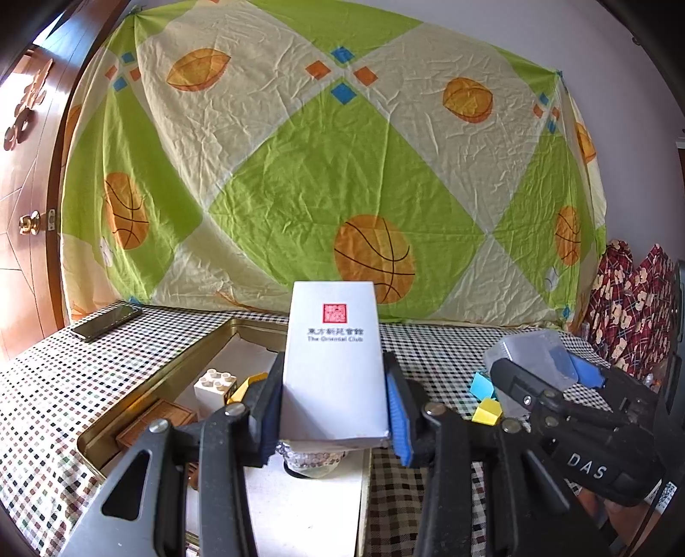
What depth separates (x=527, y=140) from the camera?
1.362ft

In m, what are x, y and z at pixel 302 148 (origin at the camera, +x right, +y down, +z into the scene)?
(-0.055, -0.245, 0.396)

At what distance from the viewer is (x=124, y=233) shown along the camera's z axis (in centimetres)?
39.3

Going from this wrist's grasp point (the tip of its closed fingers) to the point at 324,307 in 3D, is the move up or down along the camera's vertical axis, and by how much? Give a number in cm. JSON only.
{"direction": "up", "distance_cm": 2.8}

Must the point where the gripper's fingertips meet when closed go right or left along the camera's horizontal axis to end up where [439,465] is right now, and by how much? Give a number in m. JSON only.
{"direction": "right", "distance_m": 0.027}

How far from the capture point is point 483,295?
500 millimetres

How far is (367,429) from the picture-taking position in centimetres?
8.7

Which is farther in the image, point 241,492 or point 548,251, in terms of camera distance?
point 548,251

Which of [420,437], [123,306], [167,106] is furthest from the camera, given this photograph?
[123,306]

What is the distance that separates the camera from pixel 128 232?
397mm

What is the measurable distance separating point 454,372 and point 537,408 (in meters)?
0.275

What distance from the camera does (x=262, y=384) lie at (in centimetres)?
9.2

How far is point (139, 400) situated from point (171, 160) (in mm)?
433

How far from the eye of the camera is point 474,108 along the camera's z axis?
395 millimetres

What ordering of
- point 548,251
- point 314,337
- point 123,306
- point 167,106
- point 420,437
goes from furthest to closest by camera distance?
point 548,251 > point 123,306 > point 167,106 > point 314,337 > point 420,437

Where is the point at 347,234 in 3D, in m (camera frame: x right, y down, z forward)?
(0.022, -0.102, 0.446)

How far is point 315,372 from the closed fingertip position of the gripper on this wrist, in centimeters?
3.2

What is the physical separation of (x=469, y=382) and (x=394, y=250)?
0.259m

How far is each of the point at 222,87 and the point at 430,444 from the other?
1.861ft

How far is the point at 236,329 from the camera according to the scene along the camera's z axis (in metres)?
0.353

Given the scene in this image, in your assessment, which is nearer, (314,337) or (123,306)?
(314,337)

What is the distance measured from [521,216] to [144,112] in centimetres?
85.5

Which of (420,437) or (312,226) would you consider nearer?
(420,437)

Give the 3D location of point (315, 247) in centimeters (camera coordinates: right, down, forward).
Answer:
(-3.4, -7.8, 44.8)

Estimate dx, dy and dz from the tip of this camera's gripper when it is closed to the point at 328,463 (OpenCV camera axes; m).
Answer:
(-0.005, 0.092, 0.034)

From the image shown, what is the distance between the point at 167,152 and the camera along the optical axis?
1.234ft

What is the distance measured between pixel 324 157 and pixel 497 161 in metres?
0.367
